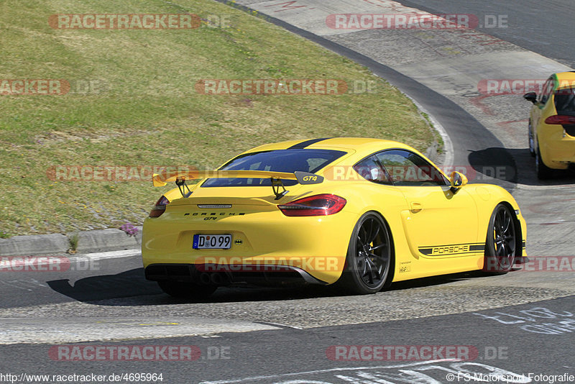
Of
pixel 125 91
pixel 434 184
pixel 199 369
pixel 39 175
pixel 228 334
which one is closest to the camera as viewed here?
pixel 199 369

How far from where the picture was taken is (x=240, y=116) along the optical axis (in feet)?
116

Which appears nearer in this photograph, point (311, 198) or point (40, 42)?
point (311, 198)

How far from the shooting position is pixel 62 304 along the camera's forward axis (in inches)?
531

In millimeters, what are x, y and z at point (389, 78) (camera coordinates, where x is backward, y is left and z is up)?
(-48312, -3097, 3447)

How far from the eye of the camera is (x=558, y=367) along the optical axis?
8.99 m

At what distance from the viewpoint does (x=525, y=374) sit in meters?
8.70

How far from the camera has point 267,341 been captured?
33.0 ft

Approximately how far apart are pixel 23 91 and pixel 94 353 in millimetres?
23715

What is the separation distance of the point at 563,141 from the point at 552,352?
18.3 metres

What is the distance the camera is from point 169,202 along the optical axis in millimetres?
13852

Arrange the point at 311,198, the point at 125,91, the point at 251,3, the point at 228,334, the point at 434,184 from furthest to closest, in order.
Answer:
the point at 251,3
the point at 125,91
the point at 434,184
the point at 311,198
the point at 228,334

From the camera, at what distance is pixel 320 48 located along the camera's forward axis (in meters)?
52.2

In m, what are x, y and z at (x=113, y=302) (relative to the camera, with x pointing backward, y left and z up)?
(-13.80, 1.51, -0.96)

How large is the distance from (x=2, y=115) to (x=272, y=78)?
47.1 feet

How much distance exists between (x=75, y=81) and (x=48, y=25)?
320 inches

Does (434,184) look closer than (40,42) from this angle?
Yes

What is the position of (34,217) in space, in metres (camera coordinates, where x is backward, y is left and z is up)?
(-20.31, 3.23, -0.33)

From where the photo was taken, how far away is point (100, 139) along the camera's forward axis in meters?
28.3

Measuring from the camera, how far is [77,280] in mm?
15867

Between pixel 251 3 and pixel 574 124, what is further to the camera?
pixel 251 3

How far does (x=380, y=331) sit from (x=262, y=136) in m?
22.4

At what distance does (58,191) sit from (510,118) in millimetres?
20995
